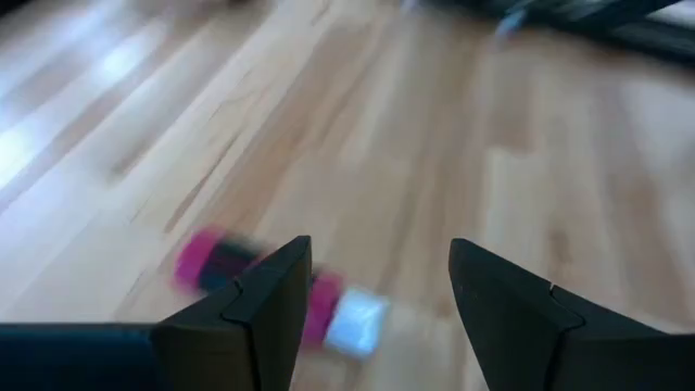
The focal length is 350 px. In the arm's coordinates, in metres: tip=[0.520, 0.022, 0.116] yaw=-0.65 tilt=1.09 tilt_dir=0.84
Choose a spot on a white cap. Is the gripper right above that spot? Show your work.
White cap: pixel (356, 319)
Going straight down, the gripper lands at: (348, 345)
Gap right in the picture ≈ 0.002 m
Gap up in the picture ≈ 0.010 m
Picture right, in the arm's axes = (cos(yaw), sin(yaw)) = (cos(-0.65), sin(-0.65)) = (0.796, -0.605)
Picture up, in the arm's axes = (-sin(yaw), cos(yaw)) = (0.605, 0.796)
Move = gap right * picture right + gap up * picture up = 0.002 * (0.796, -0.605) + 0.010 * (0.605, 0.796) = (0.008, 0.007) m
Target = tip + move = (0.520, 0.022) + (0.008, 0.007) = (0.528, 0.029) m
Length of the move = sqrt(0.008^2 + 0.007^2) = 0.011 m
Lined up (within 0.02 m)? 0.011 < 0.02, so yes
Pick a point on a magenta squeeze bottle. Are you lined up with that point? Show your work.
Magenta squeeze bottle: pixel (223, 266)
Going straight down, the gripper lands at: (348, 345)
Gap right in the picture ≈ -0.064 m
Gap up in the picture ≈ 0.032 m
Picture right, in the arm's axes = (cos(yaw), sin(yaw)) = (cos(-0.65), sin(-0.65)) = (0.796, -0.605)
Picture up, in the arm's axes = (-sin(yaw), cos(yaw)) = (0.605, 0.796)
Move = gap right * picture right + gap up * picture up = -0.064 * (0.796, -0.605) + 0.032 * (0.605, 0.796) = (-0.032, 0.064) m
Target = tip + move = (0.520, 0.022) + (-0.032, 0.064) = (0.488, 0.086) m
Length of the move = sqrt((-0.032)^2 + 0.064^2) = 0.072 m
Lined up (within 0.02 m)? 0.072 >= 0.02, so no
